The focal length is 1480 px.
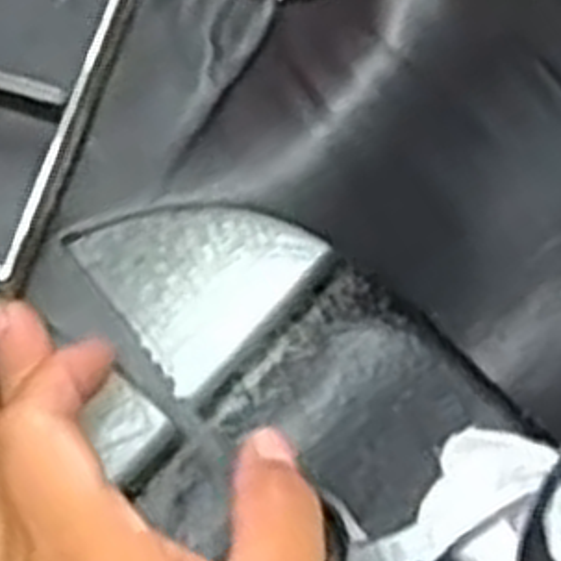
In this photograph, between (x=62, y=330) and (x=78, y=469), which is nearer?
(x=78, y=469)

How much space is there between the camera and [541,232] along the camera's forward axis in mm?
463

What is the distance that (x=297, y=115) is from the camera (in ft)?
1.434

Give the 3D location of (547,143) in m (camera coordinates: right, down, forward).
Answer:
(0.081, -0.042, 0.456)

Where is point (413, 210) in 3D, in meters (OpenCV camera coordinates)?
(0.040, -0.021, 0.447)

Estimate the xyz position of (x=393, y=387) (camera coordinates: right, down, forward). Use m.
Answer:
(0.034, 0.032, 0.461)

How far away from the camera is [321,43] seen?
44.6cm

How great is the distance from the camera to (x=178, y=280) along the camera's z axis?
0.435m

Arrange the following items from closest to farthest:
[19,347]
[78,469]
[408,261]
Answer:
[78,469] < [19,347] < [408,261]

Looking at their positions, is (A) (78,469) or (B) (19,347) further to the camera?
(B) (19,347)

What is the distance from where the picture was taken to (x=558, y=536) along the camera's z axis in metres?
0.409

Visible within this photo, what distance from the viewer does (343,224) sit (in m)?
0.441

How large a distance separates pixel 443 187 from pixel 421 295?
3.4 centimetres

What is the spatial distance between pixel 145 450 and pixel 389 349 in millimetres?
90

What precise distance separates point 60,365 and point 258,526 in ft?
0.214

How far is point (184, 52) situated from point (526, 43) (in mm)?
104

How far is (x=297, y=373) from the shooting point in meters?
0.463

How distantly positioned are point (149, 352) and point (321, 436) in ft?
0.208

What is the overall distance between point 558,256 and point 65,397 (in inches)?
6.60

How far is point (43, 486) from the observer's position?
0.366 metres

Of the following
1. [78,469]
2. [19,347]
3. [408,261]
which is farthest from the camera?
[408,261]

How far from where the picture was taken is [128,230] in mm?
438

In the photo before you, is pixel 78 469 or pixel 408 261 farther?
pixel 408 261
